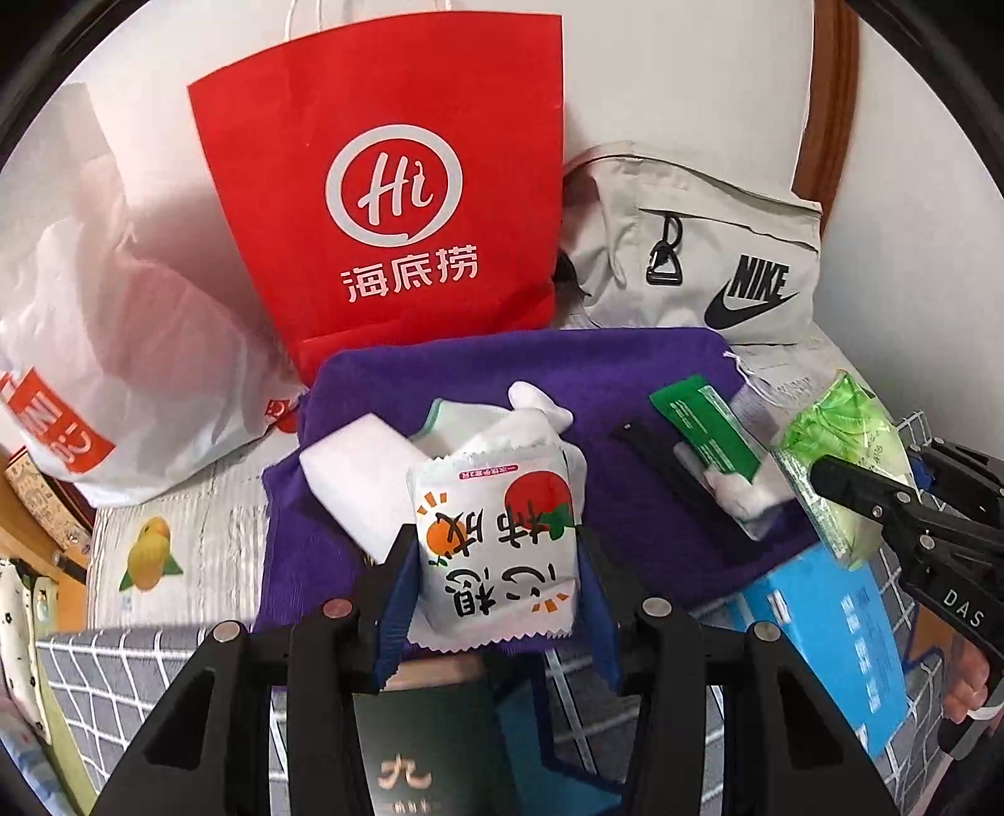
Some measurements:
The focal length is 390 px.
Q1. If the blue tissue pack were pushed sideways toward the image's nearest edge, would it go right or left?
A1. right

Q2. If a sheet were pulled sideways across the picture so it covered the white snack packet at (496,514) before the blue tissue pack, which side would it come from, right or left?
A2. left

